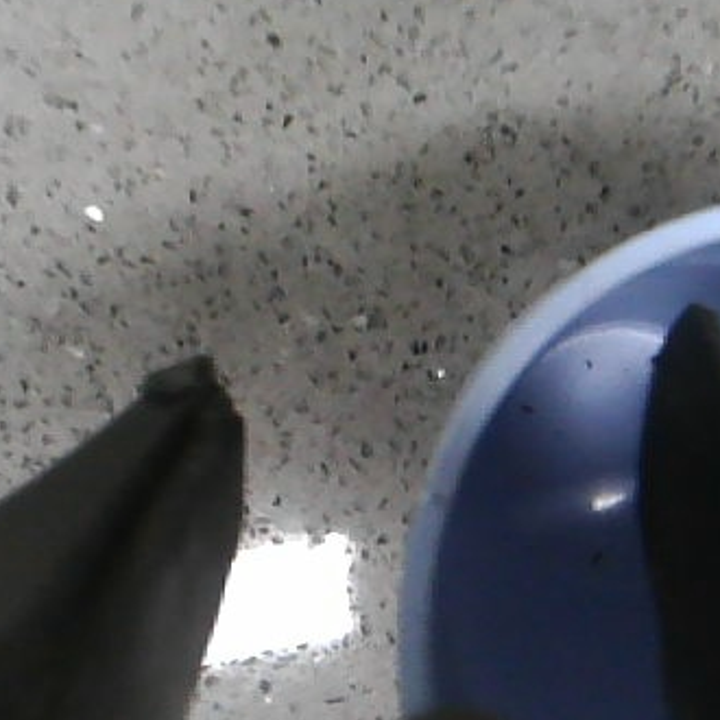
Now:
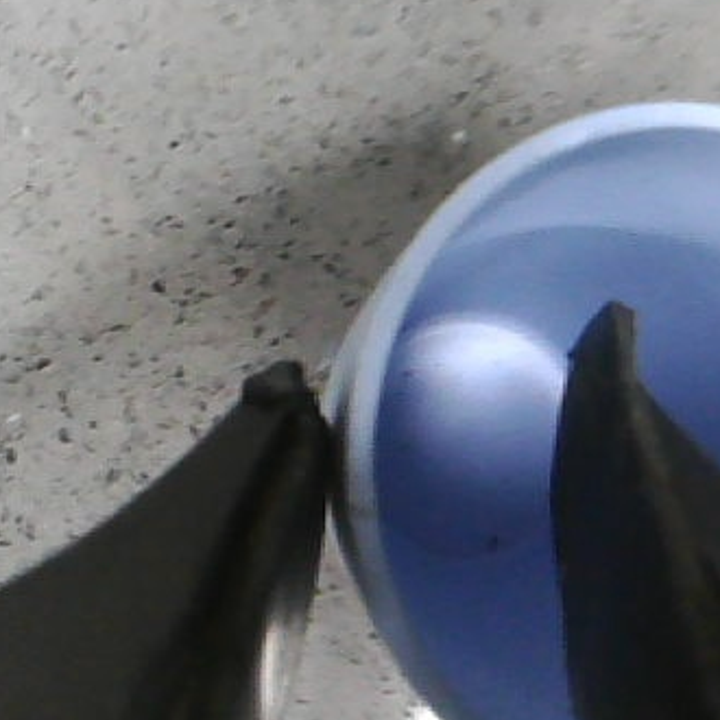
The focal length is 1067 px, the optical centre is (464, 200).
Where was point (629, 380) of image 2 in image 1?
on the gripper
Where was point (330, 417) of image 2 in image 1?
on the gripper
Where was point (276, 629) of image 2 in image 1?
on the gripper
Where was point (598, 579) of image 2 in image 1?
on the gripper
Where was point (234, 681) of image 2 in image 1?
on the gripper
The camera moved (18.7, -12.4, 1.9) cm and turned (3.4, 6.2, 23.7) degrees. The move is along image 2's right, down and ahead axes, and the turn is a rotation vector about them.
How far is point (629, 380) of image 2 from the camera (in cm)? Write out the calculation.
Match in image 1: it moves with the camera, so can't triangulate
Estimated depth ≈ 10.8 cm
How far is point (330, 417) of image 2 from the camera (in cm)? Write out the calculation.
Match in image 1: it moves with the camera, so can't triangulate
Estimated depth ≈ 12.3 cm
